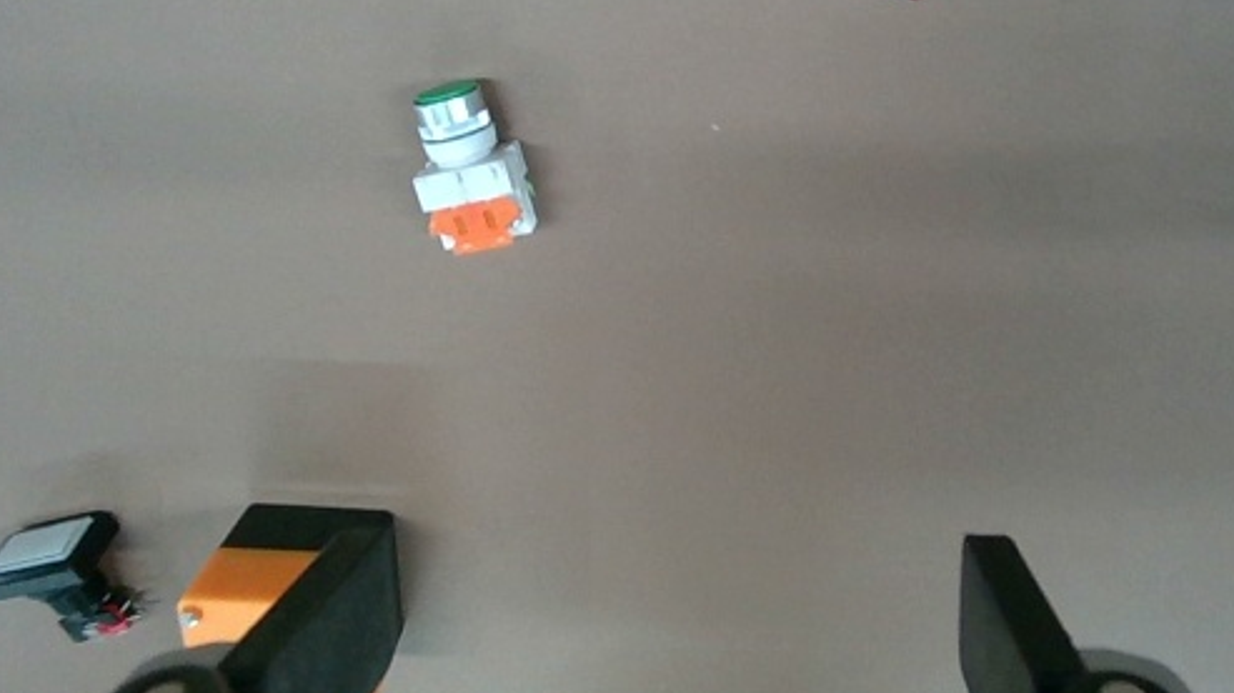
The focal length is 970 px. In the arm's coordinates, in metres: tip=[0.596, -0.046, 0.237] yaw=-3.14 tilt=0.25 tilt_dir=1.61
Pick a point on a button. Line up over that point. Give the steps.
Button: at (474, 176)
Where the gripper would land: (704, 169)
Error right in the image ≈ -0.087 m
Error up in the image ≈ 0.007 m
Image right, in the arm's axes = (cos(yaw), sin(yaw)) = (cos(-3.14), sin(-3.14)) = (-1.000, -0.002)
Image up, in the arm's axes = (-sin(yaw), cos(yaw)) = (0.002, -1.000)
Move = error right × image right + error up × image up = -0.087 × (-1.000, -0.002) + 0.007 × (0.002, -1.000) = (0.087, -0.007) m
Target = tip + move = (0.596, -0.046) + (0.087, -0.007) = (0.683, -0.053) m
Length of the move = √(0.087² + (-0.007)²) = 0.087 m
Already lined up (within 0.02 m)? 0.087 ≥ 0.02, so no
